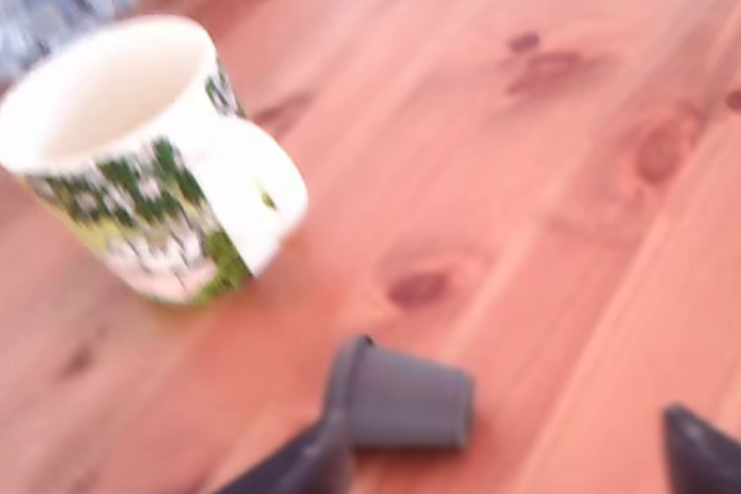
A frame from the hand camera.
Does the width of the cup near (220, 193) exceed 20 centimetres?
no
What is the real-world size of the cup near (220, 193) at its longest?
11.0 centimetres
